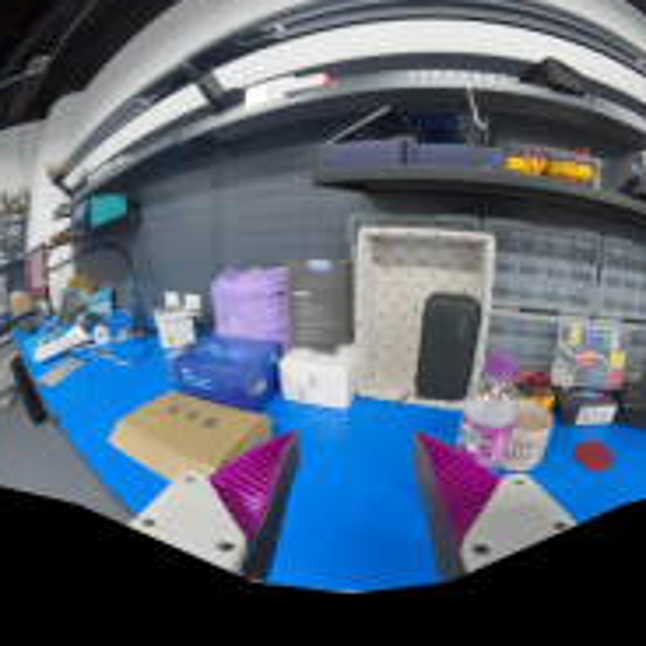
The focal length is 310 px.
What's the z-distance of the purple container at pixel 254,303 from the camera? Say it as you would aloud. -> seventy-one centimetres
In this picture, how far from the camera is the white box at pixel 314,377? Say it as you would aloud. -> sixty-one centimetres
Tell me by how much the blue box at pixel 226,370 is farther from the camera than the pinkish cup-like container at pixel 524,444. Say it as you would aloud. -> twenty-one centimetres
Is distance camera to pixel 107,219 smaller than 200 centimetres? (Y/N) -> Y
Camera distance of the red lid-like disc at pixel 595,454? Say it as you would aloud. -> thirty-three centimetres
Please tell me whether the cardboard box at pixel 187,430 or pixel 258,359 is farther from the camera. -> pixel 258,359
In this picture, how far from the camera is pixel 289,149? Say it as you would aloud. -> eighty-two centimetres
